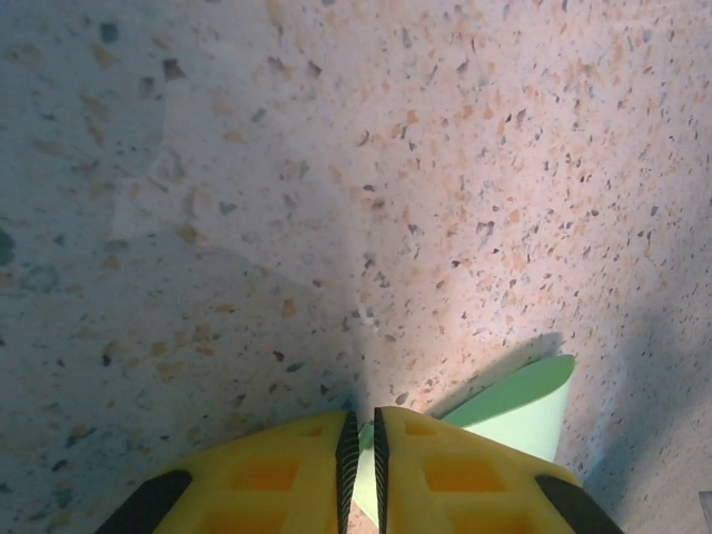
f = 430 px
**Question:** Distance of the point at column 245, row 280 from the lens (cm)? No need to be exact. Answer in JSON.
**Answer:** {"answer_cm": 7}

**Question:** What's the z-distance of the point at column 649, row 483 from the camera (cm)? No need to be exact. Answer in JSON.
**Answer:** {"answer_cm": 24}

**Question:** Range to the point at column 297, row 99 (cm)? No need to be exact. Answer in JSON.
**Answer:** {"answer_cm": 7}

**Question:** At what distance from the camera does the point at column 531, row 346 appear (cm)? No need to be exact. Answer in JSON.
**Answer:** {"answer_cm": 13}

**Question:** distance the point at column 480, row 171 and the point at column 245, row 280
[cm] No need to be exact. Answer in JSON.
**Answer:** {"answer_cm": 5}

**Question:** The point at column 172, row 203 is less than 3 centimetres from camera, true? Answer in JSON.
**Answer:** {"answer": false}

